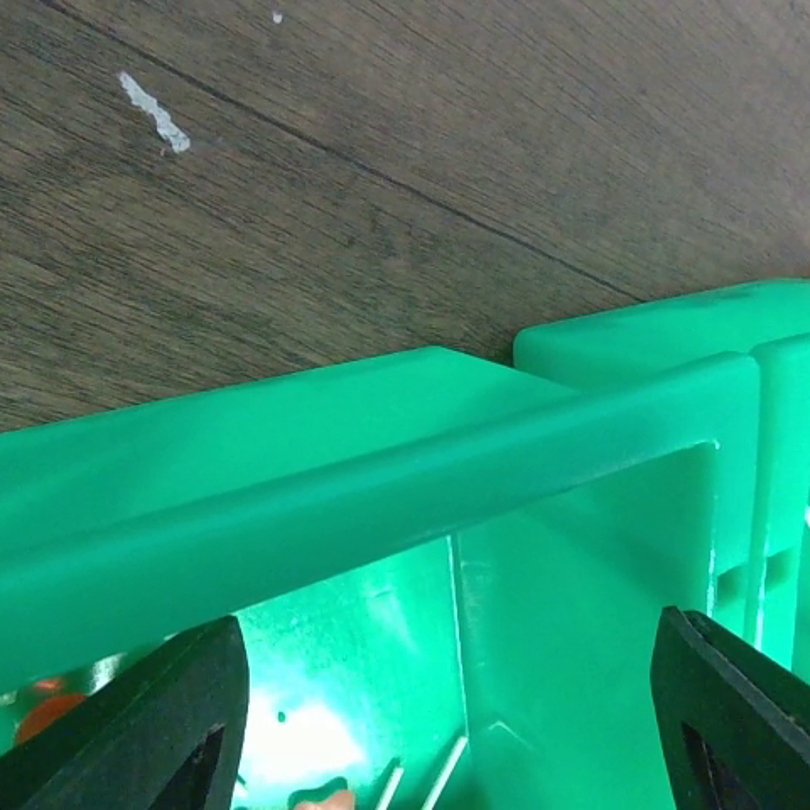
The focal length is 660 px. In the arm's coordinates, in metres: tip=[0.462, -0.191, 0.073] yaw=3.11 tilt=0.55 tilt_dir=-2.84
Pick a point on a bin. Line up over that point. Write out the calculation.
Bin: pixel (323, 505)
Where the gripper would land: (310, 506)
Gap right in the picture ≈ -0.022 m
Gap up in the picture ≈ 0.033 m
Picture right, in the arm's axes = (cos(yaw), sin(yaw)) = (cos(3.11), sin(3.11)) = (-1.000, 0.032)
Picture up, in the arm's axes = (-sin(yaw), cos(yaw)) = (-0.032, -1.000)
Move = gap right × picture right + gap up × picture up = -0.022 × (-1.000, 0.032) + 0.033 × (-0.032, -1.000) = (0.021, -0.034) m
Goal = tip + move = (0.462, -0.191) + (0.021, -0.034) = (0.483, -0.225) m
Distance to move = √(0.021² + (-0.034)²) = 0.040 m
Lined up to begin with (within 0.02 m)? 0.040 ≥ 0.02, so no
